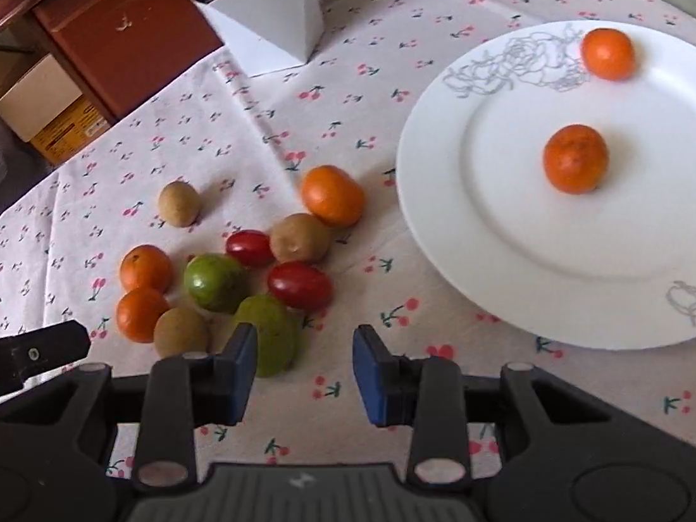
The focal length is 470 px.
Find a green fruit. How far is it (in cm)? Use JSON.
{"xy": [213, 277], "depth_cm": 22.1}
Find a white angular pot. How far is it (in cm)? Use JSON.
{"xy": [269, 23], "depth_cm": 33.1}
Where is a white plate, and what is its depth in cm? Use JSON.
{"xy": [653, 259], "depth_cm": 15.1}
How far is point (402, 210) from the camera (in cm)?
20.9
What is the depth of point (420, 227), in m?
0.20
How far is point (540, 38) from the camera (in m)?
0.24
